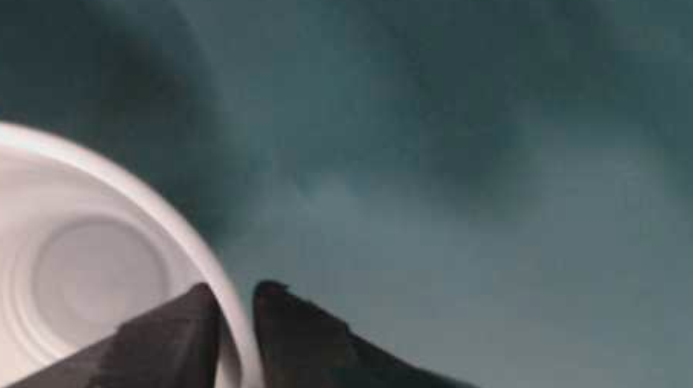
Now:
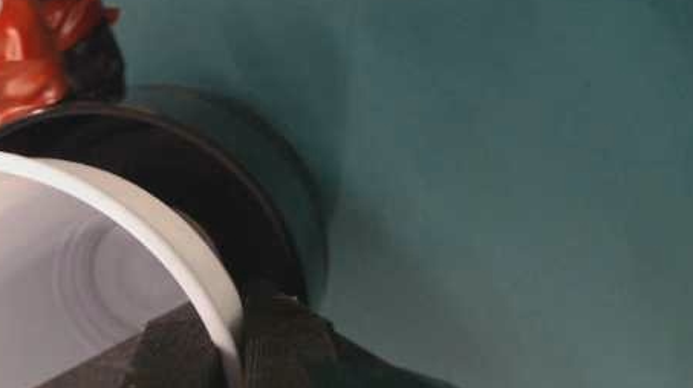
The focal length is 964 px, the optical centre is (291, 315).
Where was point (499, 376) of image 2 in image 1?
[194, 110]
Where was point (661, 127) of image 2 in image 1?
out of view
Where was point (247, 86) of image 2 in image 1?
out of view
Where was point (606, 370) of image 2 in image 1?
[320, 86]
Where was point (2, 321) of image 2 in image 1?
out of view
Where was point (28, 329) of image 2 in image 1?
out of view
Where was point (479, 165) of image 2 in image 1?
out of view
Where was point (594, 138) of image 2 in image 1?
out of view
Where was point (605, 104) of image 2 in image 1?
out of view
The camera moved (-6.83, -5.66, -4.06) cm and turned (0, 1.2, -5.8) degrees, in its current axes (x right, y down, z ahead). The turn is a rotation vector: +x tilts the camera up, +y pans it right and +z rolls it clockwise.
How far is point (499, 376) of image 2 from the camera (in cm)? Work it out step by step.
Match in image 1: (194, 110)
Lens distortion: small
With the camera's turn undone = (194, 110) rotated by (0, -1.2, 5.8) degrees = (195, 100)
Parallax in x = 195 - 499 = -304 px
Pixels from centre = 195 - 291 = -96 px
Depth = (focal length * move right - pixels from centre * move ahead) / parallax = (964 * (-6.83) - (-96) * (-4.06)) / (-304) = (-6584.12 - 389.76) / (-304) = -6973.88 / (-304) = 22.9 cm
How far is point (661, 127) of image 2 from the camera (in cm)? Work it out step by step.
Match in image 1: out of view, so can't triangulate
Depth: about 20.9 cm
